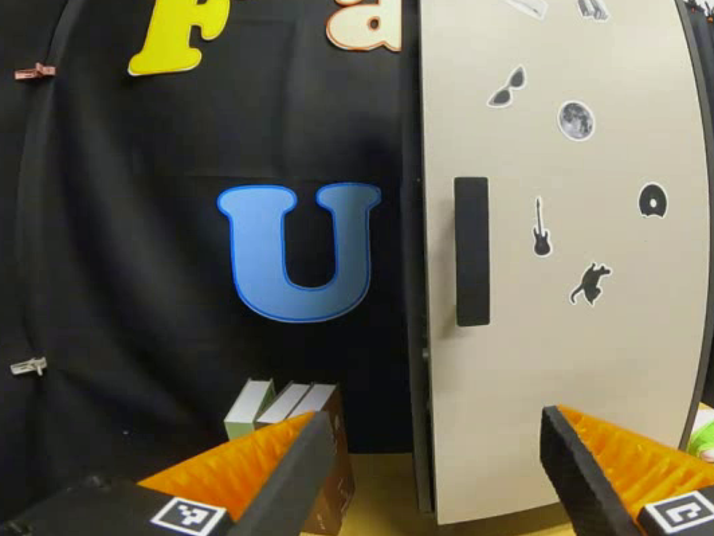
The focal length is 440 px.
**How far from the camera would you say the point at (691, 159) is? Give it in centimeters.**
37 centimeters

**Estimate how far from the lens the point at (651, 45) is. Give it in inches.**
14 inches

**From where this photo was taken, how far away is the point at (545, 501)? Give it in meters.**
0.44 meters

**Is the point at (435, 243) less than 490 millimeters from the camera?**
yes

